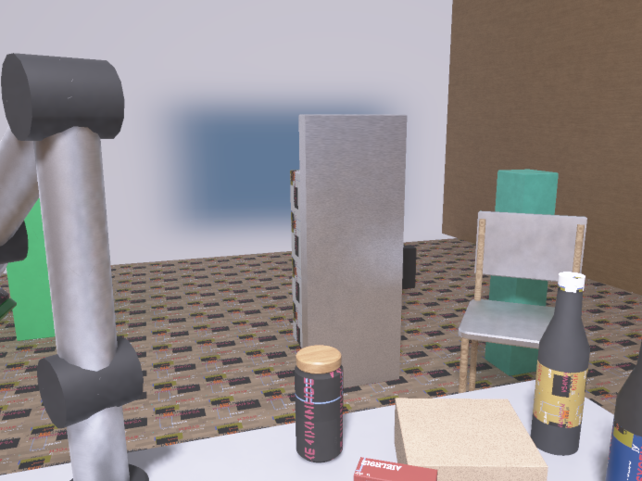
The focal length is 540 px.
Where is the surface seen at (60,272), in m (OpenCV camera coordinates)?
(-0.237, 0.029, 0.500)

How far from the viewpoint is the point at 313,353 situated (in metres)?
0.67

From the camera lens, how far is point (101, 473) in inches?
21.70

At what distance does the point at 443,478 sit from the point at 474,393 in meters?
0.30

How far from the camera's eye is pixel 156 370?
2.76m

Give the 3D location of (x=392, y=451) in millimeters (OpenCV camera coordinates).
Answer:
(92, 273, 696)

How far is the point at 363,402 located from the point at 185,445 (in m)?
1.79

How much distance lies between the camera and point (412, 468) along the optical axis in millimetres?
520

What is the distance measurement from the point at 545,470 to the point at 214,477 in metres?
0.38

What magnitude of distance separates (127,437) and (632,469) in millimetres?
2033

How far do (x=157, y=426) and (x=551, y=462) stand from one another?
1905mm

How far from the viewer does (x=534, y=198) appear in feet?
8.11

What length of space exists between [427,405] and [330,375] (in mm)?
137

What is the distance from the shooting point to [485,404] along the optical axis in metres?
0.69

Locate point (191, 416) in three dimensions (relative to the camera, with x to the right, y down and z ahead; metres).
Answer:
(-0.552, 0.750, 2.314)

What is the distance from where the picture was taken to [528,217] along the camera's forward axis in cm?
221.6

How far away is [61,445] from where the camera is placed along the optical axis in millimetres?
2119

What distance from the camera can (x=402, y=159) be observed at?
2395 millimetres
